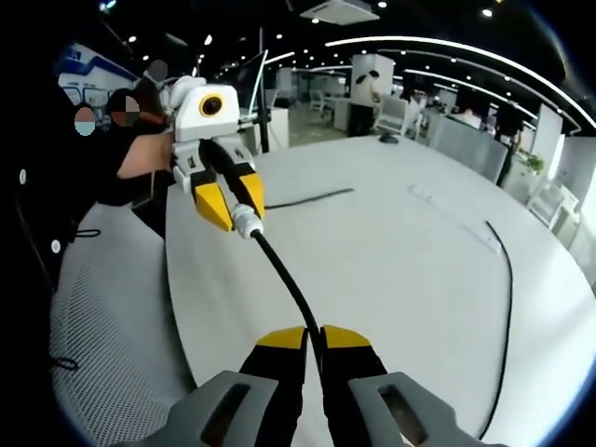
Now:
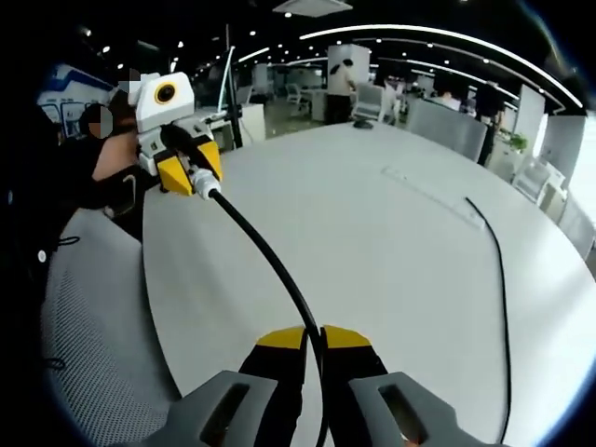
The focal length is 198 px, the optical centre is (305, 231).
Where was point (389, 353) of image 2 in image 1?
[409, 366]
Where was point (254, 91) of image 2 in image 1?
[278, 95]
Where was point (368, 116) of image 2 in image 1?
[390, 129]
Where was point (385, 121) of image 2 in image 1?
[407, 135]
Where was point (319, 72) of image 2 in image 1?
[343, 80]
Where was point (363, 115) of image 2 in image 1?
[386, 127]
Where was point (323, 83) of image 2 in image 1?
[346, 91]
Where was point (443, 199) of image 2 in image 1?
[464, 222]
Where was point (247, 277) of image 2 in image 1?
[278, 286]
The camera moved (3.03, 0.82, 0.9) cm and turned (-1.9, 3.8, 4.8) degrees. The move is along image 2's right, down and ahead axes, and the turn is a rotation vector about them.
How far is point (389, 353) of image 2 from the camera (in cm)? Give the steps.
Same point in image 1: (409, 366)
Lens distortion: too large to triangulate
Estimated depth ≈ 17.2 cm
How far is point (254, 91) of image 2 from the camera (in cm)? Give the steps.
Same point in image 1: (278, 95)
Lens distortion: too large to triangulate
Estimated depth ≈ 395.6 cm
